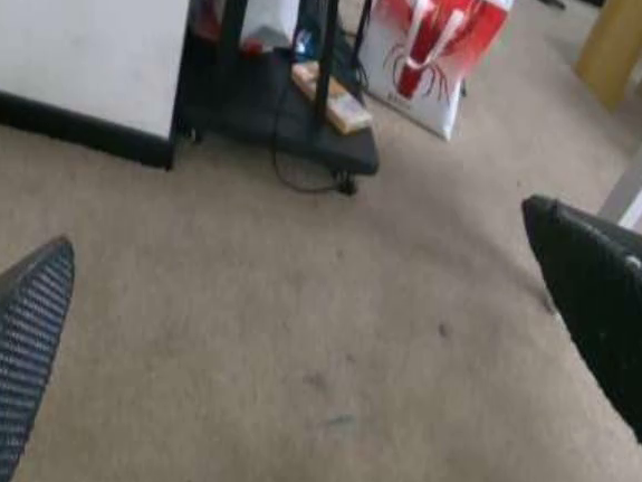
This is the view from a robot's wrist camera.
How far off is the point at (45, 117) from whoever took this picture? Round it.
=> Roughly 87 cm.
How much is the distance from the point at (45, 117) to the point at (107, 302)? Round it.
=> Looks like 31 cm.
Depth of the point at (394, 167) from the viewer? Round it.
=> Its depth is about 126 cm.
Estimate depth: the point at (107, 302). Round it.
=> The depth is 74 cm.
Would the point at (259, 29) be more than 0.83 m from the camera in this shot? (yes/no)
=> Yes
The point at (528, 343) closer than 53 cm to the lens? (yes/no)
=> No
